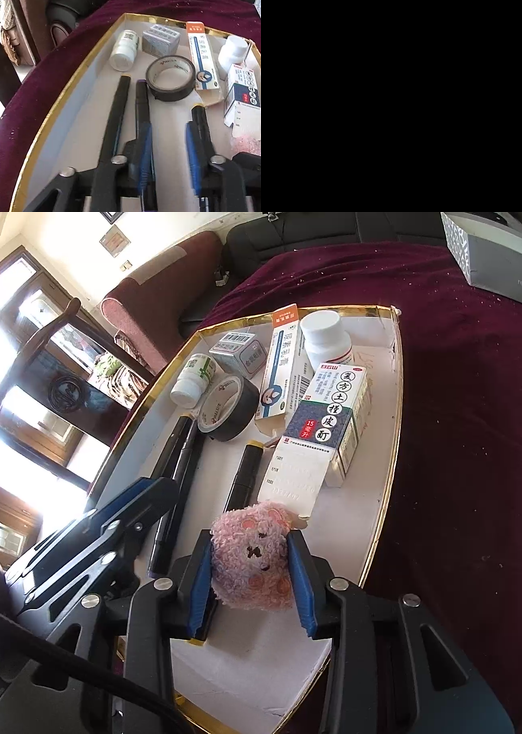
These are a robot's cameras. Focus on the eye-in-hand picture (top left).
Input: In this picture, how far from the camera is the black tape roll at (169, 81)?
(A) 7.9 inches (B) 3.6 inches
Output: A
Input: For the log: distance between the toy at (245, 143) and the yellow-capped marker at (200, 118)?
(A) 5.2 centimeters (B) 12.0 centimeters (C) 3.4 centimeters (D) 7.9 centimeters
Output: A
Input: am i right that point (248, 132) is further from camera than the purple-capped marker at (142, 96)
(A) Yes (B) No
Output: B
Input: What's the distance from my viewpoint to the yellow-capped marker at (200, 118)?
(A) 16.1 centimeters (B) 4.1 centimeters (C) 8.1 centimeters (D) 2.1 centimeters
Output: A
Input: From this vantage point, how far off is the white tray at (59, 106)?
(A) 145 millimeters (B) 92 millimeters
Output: A
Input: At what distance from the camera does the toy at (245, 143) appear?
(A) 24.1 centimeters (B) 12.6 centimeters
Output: B
